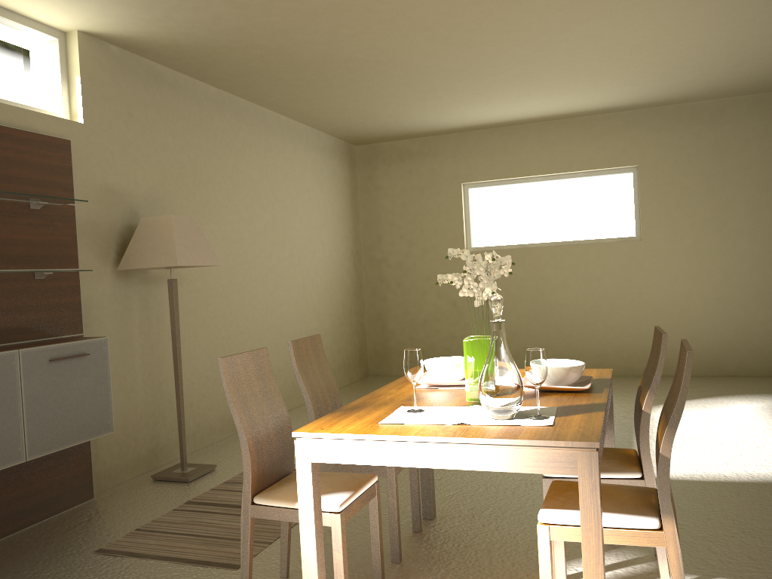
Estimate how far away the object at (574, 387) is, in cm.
281.2
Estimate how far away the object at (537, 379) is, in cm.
226.2
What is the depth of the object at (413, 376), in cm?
249.0
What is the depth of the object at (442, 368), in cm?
306.5
